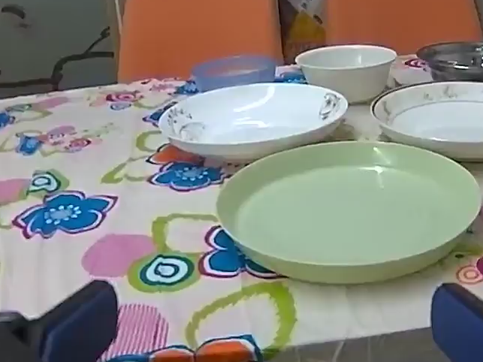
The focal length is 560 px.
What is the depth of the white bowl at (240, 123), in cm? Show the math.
Physical span ~ 17.7 cm
Edge pixels: (166, 137), (347, 104)
Span in the image = sqrt((347 - 166)**2 + (137 - 104)**2) = 184 px
Distance from the camera = focal length * physical span / span in the image = 560 * 17.7 / 184 = 53.9 cm
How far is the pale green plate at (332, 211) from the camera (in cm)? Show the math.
Physical span ~ 17.5 cm
Edge pixels: (219, 219), (480, 205)
Span in the image = sqrt((480 - 219)**2 + (219 - 205)**2) = 261 px
Distance from the camera = focal length * physical span / span in the image = 560 * 17.5 / 261 = 37.5 cm
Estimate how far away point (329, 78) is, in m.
0.598
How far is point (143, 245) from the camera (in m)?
0.374
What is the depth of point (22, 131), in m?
0.643
